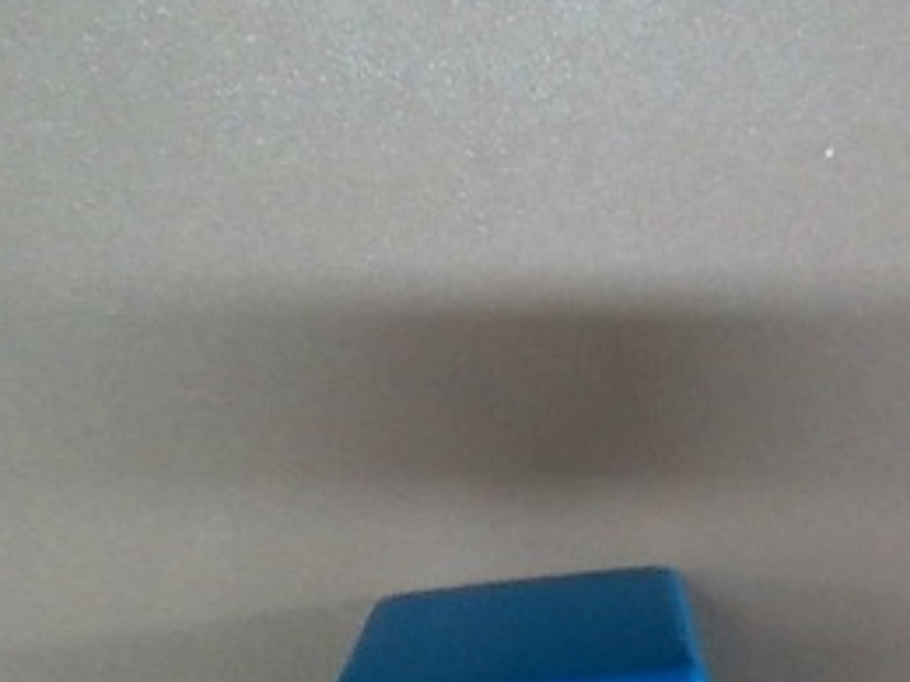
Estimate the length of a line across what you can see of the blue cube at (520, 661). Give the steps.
Physical span ≈ 4.9 cm
Edges: (341, 668), (701, 654)
Span in the image = sqrt((701 - 341)^2 + (668 - 654)^2) = 360 px
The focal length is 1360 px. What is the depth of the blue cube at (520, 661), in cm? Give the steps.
Depth = focal length * physical span / span in the image = 1360 * 4.9 / 360 = 18.5 cm
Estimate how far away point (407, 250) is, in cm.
20.5
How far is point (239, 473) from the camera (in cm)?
21.0
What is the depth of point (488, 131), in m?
0.202
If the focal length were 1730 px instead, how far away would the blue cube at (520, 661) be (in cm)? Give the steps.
Depth = focal length * physical span / span in the image = 1730 * 4.9 / 360 = 23.5 cm
